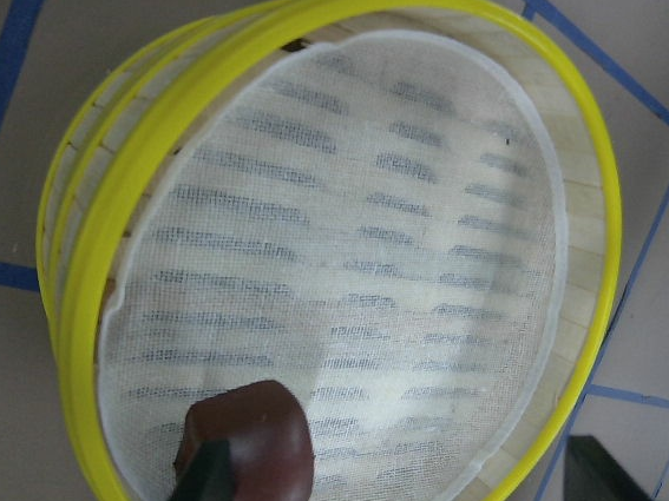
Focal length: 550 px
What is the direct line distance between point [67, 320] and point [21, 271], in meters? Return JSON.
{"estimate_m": 0.12}
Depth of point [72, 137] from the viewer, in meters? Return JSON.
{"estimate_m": 0.22}
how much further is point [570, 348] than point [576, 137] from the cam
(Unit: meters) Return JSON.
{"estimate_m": 0.04}
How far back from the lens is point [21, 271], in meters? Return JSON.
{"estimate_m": 0.24}
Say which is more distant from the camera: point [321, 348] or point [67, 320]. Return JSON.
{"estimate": "point [321, 348]"}
